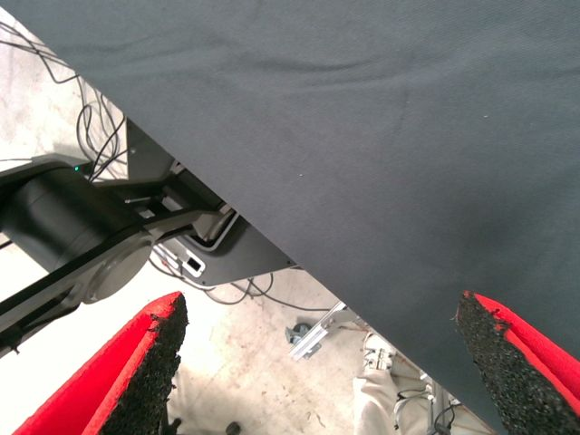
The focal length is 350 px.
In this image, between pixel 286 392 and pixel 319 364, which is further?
pixel 286 392

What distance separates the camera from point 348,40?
14.3 centimetres

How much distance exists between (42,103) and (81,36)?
5.635 feet

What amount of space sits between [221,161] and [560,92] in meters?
0.146

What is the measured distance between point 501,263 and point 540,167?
4.4cm

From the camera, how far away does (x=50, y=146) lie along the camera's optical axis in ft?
5.220

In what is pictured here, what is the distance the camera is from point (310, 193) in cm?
17.2

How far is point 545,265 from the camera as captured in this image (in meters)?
0.149

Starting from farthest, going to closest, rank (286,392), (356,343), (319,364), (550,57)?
(286,392) > (319,364) > (356,343) > (550,57)

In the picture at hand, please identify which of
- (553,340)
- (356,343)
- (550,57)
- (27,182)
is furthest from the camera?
(356,343)

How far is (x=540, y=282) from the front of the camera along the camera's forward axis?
0.151m

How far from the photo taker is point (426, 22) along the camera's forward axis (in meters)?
0.132

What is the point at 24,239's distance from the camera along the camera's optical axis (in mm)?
440

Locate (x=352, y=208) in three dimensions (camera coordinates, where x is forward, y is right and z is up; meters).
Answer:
(0.168, 0.029, 0.007)

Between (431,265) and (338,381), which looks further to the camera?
(338,381)

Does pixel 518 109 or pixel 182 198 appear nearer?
pixel 518 109

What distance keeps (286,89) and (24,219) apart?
44.0 centimetres

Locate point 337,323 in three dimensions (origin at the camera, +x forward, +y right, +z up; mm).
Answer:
(1192, 155, -337)

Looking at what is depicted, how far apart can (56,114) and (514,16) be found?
1.827 metres

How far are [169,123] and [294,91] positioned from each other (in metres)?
0.071

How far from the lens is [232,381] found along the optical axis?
1710mm

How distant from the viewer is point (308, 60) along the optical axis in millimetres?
150

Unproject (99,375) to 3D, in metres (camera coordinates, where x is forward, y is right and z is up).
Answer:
(0.066, -0.037, -0.029)
